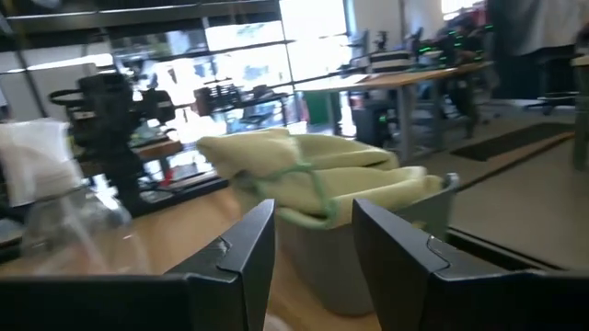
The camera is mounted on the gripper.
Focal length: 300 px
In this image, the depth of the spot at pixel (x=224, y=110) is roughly 4.54 meters.
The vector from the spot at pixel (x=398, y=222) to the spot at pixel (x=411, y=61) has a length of 3.65 meters.
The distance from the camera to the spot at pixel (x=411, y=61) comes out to 3.30 meters.
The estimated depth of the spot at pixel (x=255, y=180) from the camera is 0.31 meters.
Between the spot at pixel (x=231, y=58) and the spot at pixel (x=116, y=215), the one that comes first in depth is the spot at pixel (x=116, y=215).
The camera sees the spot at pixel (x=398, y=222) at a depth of 0.08 meters.
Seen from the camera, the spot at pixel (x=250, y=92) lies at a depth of 4.63 meters.
